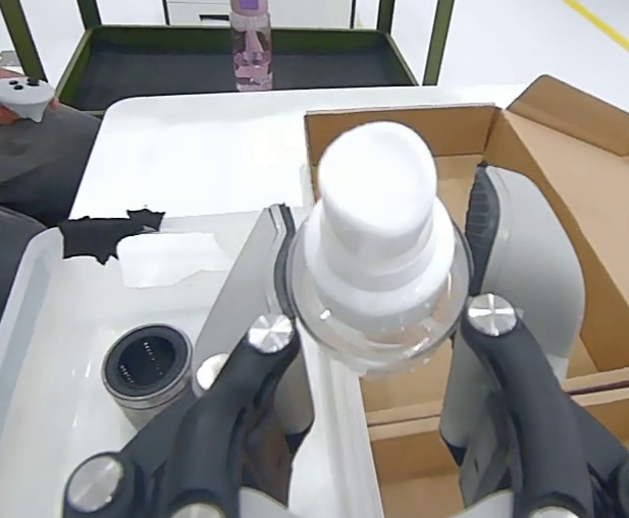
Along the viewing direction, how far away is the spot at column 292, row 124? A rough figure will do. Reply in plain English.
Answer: 596 millimetres or so.
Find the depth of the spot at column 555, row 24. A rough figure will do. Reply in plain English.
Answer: It's roughly 2296 millimetres from the lens.
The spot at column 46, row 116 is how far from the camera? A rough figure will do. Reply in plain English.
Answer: 708 millimetres, roughly.
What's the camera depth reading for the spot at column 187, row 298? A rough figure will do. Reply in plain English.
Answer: Its depth is about 415 millimetres.
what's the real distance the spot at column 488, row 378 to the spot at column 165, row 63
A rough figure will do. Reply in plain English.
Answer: That's roughly 1126 millimetres.
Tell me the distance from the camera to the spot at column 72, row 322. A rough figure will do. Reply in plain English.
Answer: 423 millimetres.
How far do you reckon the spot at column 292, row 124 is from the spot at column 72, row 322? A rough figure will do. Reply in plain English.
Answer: 316 millimetres
